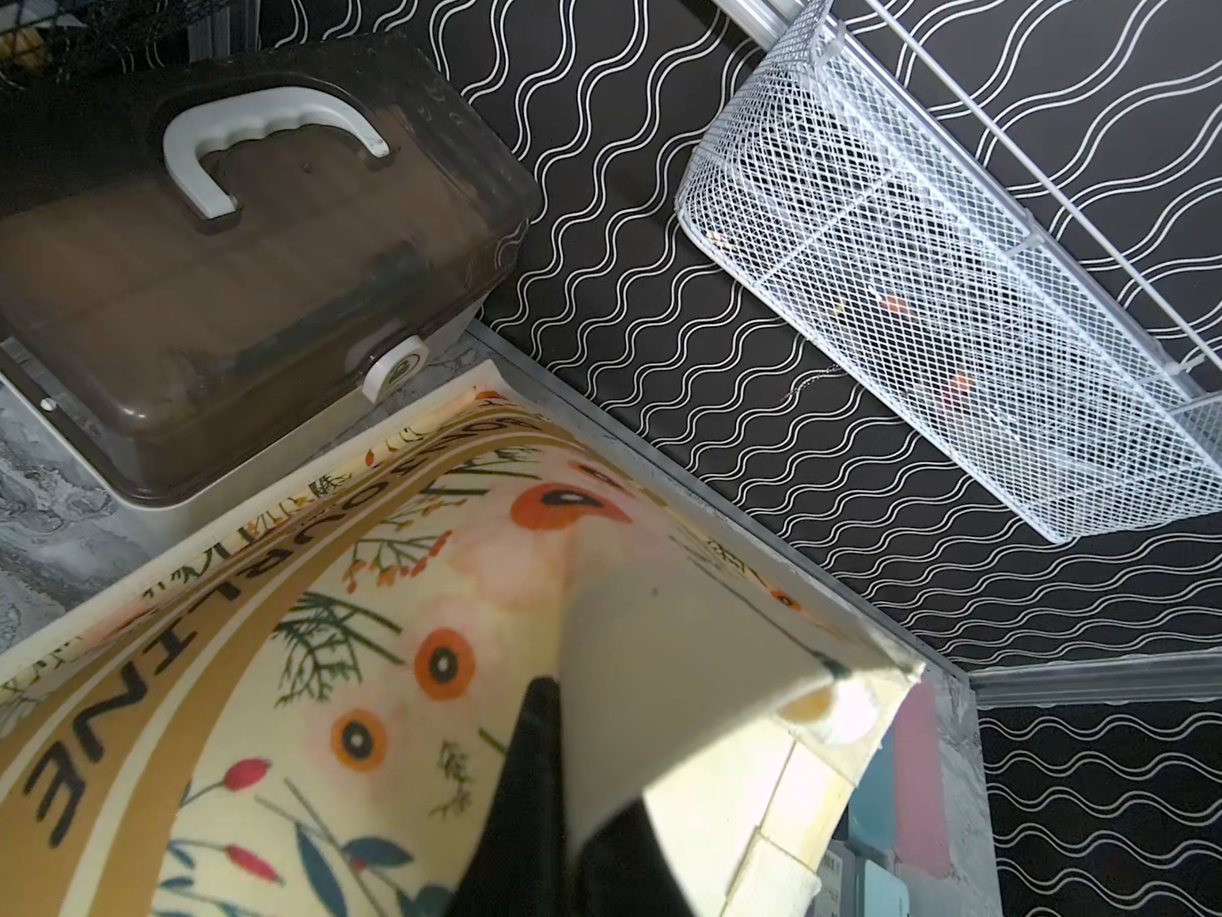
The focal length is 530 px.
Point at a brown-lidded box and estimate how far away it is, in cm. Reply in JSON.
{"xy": [195, 278], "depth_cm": 26.6}
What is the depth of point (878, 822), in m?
0.575
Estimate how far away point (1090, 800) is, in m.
0.649
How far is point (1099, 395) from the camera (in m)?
0.318
